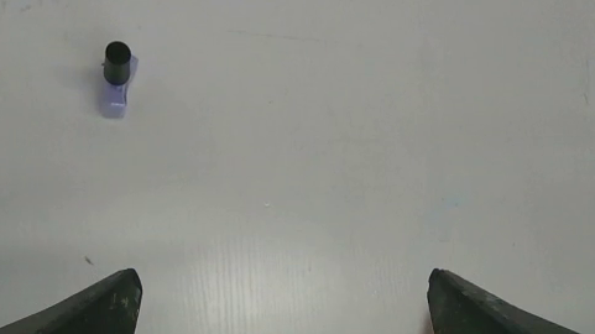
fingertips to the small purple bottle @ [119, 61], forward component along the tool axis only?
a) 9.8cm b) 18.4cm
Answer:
b)
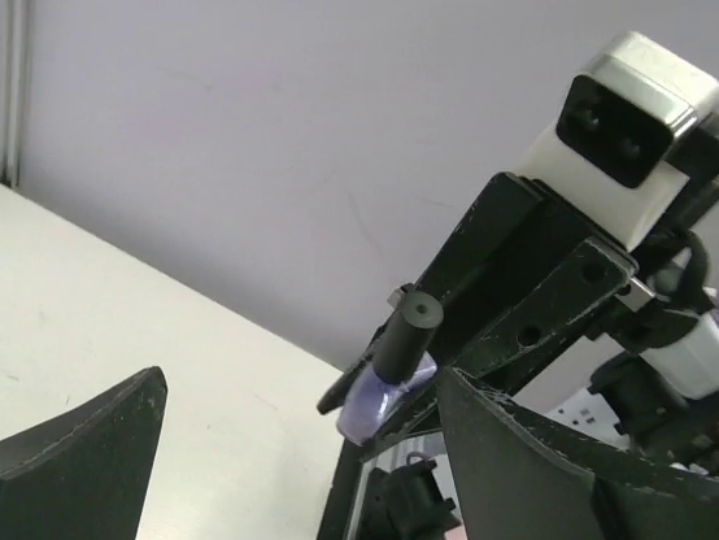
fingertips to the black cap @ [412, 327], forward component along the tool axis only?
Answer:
1.5cm.
